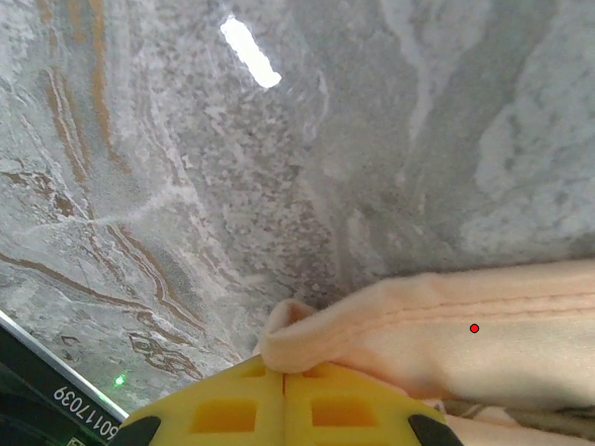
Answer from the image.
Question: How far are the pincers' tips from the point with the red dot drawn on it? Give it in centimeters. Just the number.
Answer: 4.4

